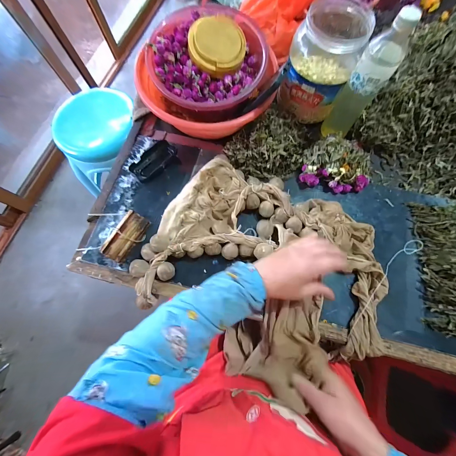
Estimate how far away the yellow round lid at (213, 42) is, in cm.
44.9
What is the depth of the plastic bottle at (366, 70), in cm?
40.5
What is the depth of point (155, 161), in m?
0.47
